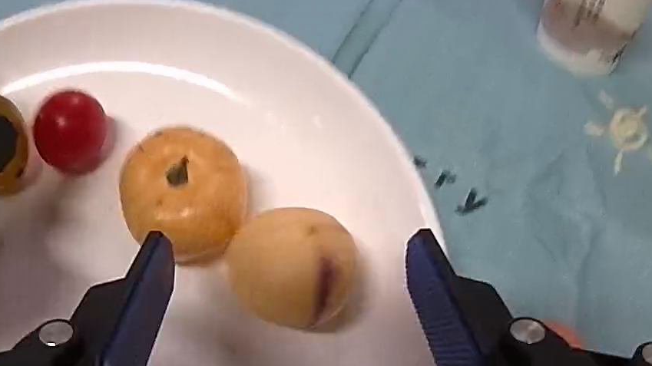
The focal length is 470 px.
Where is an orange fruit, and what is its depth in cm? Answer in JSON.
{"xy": [182, 191], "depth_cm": 14.4}
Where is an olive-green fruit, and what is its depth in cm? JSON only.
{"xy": [17, 177], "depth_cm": 16.2}
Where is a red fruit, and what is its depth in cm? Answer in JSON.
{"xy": [71, 131], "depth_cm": 16.3}
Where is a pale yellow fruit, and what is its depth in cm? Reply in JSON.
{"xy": [292, 268], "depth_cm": 13.0}
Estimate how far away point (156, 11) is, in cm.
19.7
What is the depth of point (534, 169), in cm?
18.3
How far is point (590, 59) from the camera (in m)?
0.213
